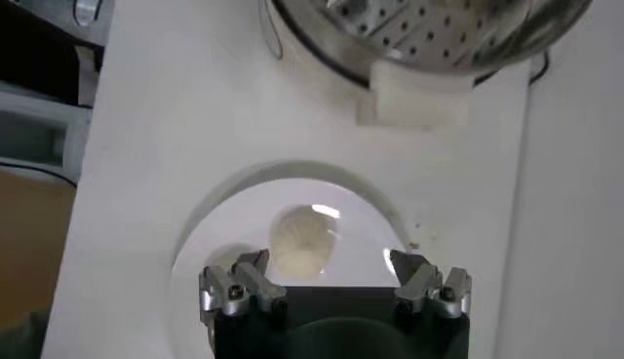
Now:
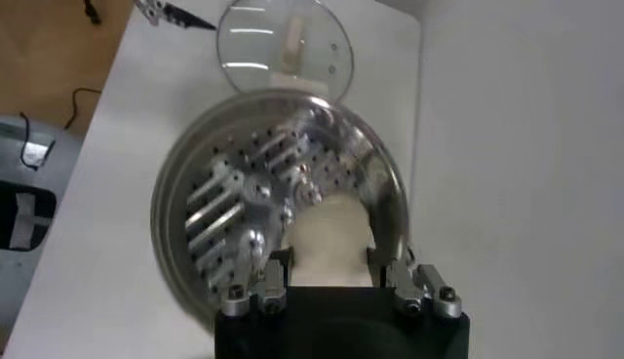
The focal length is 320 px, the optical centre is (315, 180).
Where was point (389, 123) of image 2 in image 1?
out of view
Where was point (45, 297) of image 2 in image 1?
[118, 84]
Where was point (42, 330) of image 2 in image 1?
[121, 118]
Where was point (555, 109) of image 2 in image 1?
out of view
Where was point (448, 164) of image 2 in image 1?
out of view
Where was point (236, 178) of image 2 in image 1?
out of view
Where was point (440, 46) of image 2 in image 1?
out of view
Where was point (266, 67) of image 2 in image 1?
out of view
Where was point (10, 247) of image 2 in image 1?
[79, 105]
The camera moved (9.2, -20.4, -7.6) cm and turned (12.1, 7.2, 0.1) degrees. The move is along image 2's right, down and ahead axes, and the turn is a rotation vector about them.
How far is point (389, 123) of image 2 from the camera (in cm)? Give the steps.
Match in image 1: out of view, so can't triangulate
Depth ~ 68.5 cm
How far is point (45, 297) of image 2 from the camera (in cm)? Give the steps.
Match in image 1: (118, 84)
Lens distortion: small
With the camera's turn undone = (118, 84) rotated by (-12.1, -7.2, -0.1) degrees = (67, 149)
Parallax in y = 149 - 297 = -148 px
Pixels from centre = 149 - 180 = -31 px
Depth = (focal length * move down - pixels from centre * move ahead) / parallax = (320 * (-20.4) - (-31) * (-7.6)) / (-148) = (-6528 - 235.6) / (-148) = -6763.6 / (-148) = 45.7 cm
